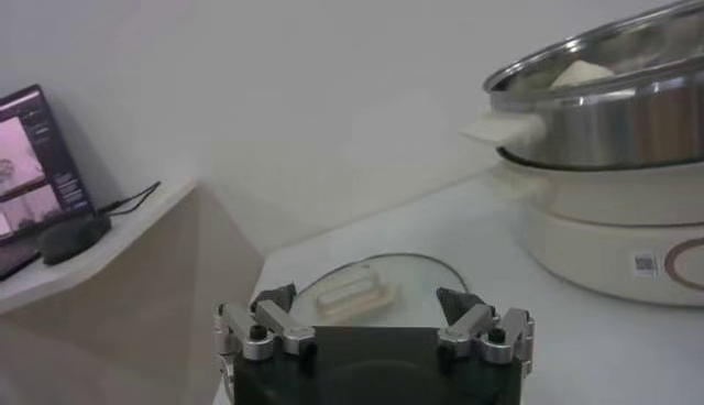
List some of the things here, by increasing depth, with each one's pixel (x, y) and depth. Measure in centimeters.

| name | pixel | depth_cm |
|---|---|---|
| metal steamer pot | [650, 113] | 24.6 |
| white electric cooker | [598, 133] | 27.4 |
| glass pot lid | [389, 289] | 44.3 |
| black computer mouse | [64, 241] | 45.1 |
| laptop | [42, 187] | 64.3 |

